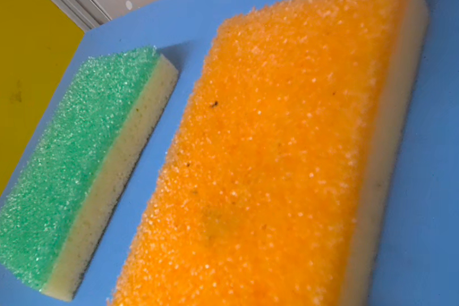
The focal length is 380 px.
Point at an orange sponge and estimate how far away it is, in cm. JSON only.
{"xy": [263, 184], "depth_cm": 10.2}
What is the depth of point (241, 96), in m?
0.121
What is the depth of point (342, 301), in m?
0.083
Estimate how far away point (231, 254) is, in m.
0.099
